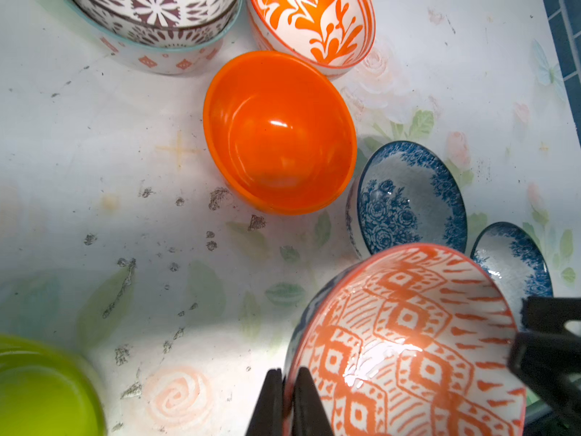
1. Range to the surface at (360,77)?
287 mm.
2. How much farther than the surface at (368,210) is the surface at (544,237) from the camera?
128 mm.
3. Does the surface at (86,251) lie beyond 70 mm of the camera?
Yes.
